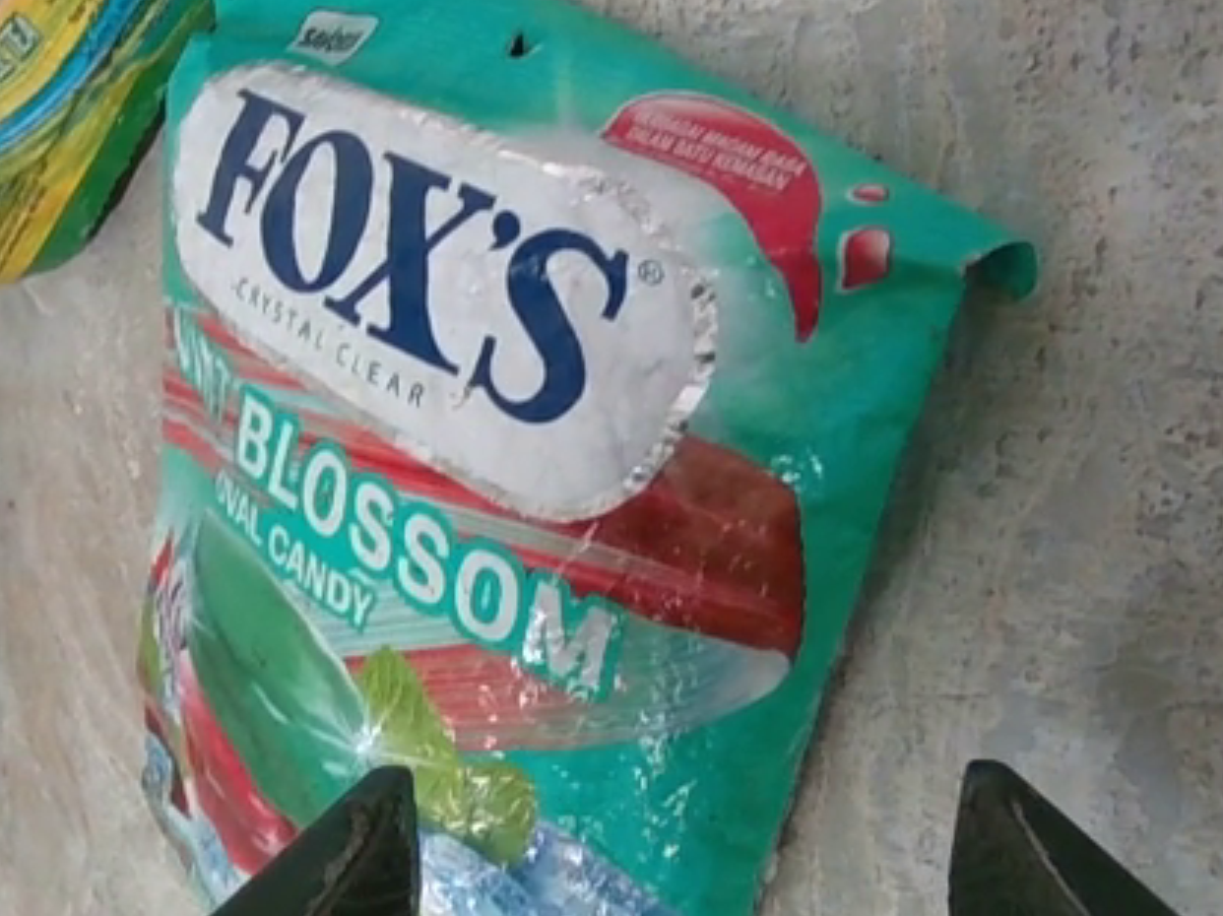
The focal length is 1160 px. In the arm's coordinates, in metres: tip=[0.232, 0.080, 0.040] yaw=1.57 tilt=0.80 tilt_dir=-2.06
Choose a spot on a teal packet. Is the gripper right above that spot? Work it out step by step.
Teal packet: pixel (506, 551)
Spot straight below the gripper: (902, 714)
Gap right in the image ≈ -0.029 m
Gap up in the image ≈ 0.017 m
Image right, in the arm's axes = (cos(yaw), sin(yaw)) = (cos(1.57), sin(1.57)) = (0.001, 1.000)
Image up, in the arm's axes = (-sin(yaw), cos(yaw)) = (-1.000, 0.001)
Move = gap right × image right + gap up × image up = -0.029 × (0.001, 1.000) + 0.017 × (-1.000, 0.001) = (-0.017, -0.029) m
New position = tip + move = (0.232, 0.080) + (-0.017, -0.029) = (0.215, 0.051) m
Length of the move = √((-0.017)² + (-0.029)²) = 0.034 m
Lined up (within 0.02 m)? 0.034 ≥ 0.02, so no
